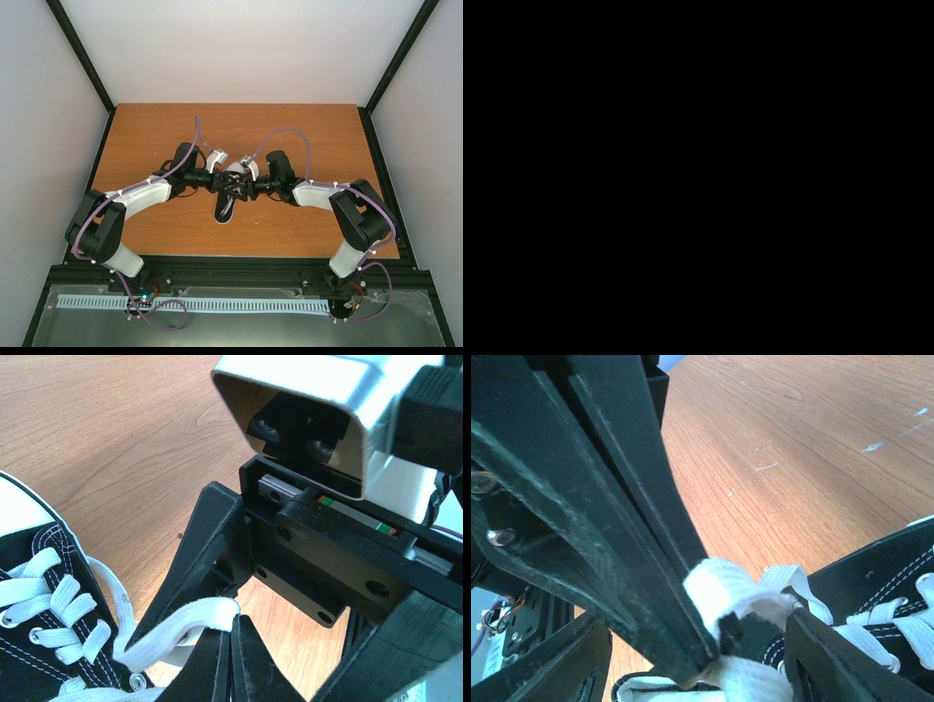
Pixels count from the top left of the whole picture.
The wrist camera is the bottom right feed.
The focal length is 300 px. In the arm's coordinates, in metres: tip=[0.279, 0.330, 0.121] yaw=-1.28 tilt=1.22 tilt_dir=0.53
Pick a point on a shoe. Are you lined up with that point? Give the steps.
Shoe: at (895, 572)
Spot straight below the gripper: (696, 624)
Gap right in the image ≈ 0.062 m
Gap up in the image ≈ 0.037 m
Image right, in the arm's axes = (cos(yaw), sin(yaw)) = (cos(-1.28), sin(-1.28)) = (0.287, -0.958)
Image up, in the arm's axes = (-sin(yaw), cos(yaw)) = (0.958, 0.287)
Move = gap right × image right + gap up × image up = 0.062 × (0.287, -0.958) + 0.037 × (0.958, 0.287) = (0.053, -0.049) m
Goal = tip + move = (0.279, 0.330) + (0.053, -0.049) = (0.332, 0.281) m
Distance to move = √(0.053² + (-0.049)²) = 0.072 m
Lined up (within 0.02 m)? 0.072 ≥ 0.02, so no
